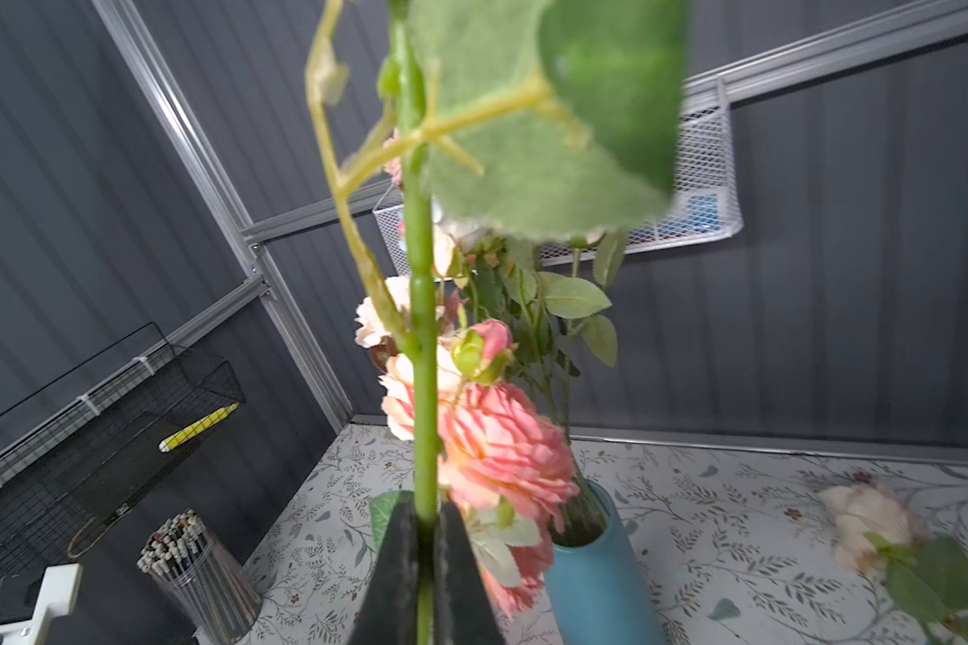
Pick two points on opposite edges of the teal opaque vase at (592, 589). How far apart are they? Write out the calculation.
Actual span ≈ 8.1 cm
Opposite edges: (551, 605), (640, 572)
Span in the image = √((640 − 551)² + (605 − 572)²) = 95 px
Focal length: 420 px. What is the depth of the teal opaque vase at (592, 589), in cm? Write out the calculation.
Depth = focal length × actual span ÷ span in the image = 420 × 8.1 ÷ 95 = 35.8 cm
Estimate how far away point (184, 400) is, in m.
0.733
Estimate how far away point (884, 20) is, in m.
0.346
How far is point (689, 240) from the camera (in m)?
0.391
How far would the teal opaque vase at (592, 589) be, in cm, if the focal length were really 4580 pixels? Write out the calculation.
Depth = focal length × actual span ÷ span in the image = 4580 × 8.1 ÷ 95 = 390.5 cm
